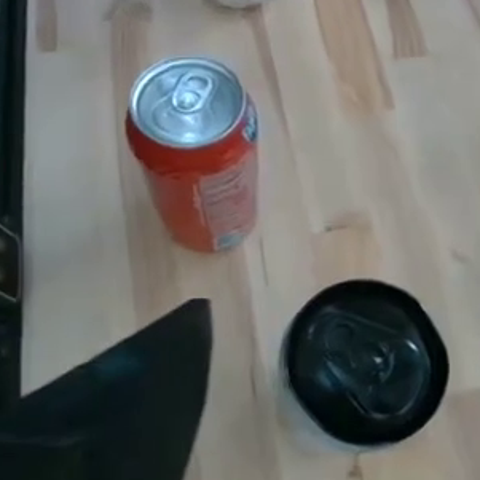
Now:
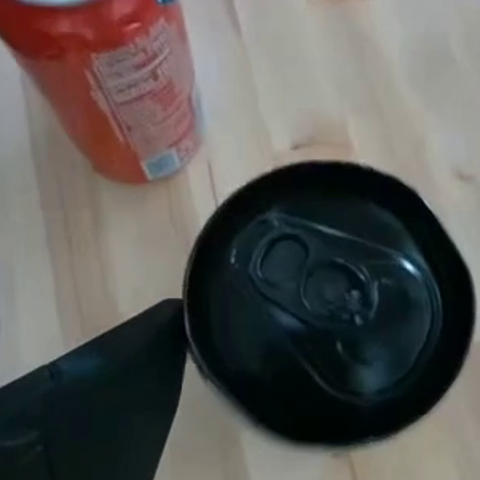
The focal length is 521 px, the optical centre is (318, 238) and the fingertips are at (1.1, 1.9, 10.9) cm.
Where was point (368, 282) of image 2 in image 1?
[388, 353]
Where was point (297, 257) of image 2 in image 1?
[347, 336]
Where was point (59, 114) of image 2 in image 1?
[162, 205]
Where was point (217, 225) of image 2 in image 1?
[302, 314]
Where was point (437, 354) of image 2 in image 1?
[427, 397]
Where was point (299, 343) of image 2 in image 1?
[346, 384]
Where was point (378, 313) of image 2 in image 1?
[393, 371]
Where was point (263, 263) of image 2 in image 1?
[328, 339]
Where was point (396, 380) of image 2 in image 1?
[402, 409]
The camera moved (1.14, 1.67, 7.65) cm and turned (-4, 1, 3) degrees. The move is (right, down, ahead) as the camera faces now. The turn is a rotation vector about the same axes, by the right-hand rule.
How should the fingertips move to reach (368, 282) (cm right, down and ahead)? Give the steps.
Same point in image 1: (388, 353)
Lens distortion: small
With the camera's turn undone = (388, 353) rotated by (4, -1, -3) degrees = (383, 312)
Shift in y = 312 - 282 = 30 px
Pixels from centre = 312 - 238 = 74 px
Depth = (focal length × move down - pixels from centre × move ahead) / shift = (521 × 1.67 - 74 × 7.65) / 30 = (870.07 - 566.1) / 30 = 303.97 / 30 = 10.1 cm
Right of the camera = (x - centre x) × depth / focal length = (368 - 318) × 10.1 / 521 = 1.0 cm
Down from the camera = (y - centre y) × depth / focal length = (282 - 238) × 10.1 / 521 = 0.9 cm
Offset = (right, down, depth) - fingertips = (1.0, 0.9, 10.1) - (1.1, 1.9, 10.9) = (-0.1, -1.0, -0.8) cm
Would the fingertips close on that exact spot? maybe
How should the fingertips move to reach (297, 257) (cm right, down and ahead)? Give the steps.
Same point in image 1: (347, 336)
Lens distortion: small
With the camera's turn undone = (347, 336) rotated by (4, -1, -3) degrees = (342, 297)
Shift in x = 342 - 297 = 45 px
Pixels from centre = 342 - 318 = 24 px
Depth = (focal length × move right - pixels from centre × move ahead) / shift = (521 × 1.14 - 24 × 7.65) / 45 = (593.94 - 183.6) / 45 = 410.34 / 45 = 9.1 cm
Right of the camera = (x - centre x) × depth / focal length = (297 - 318) × 9.1 / 521 = -0.4 cm
Down from the camera = (y - centre y) × depth / focal length = (257 - 238) × 9.1 / 521 = 0.3 cm
Offset = (right, down, depth) - fingertips = (-0.4, 0.3, 9.1) - (1.1, 1.9, 10.9) = (-1.5, -1.6, -1.8) cm
Would the fingertips close on that exact spot? no
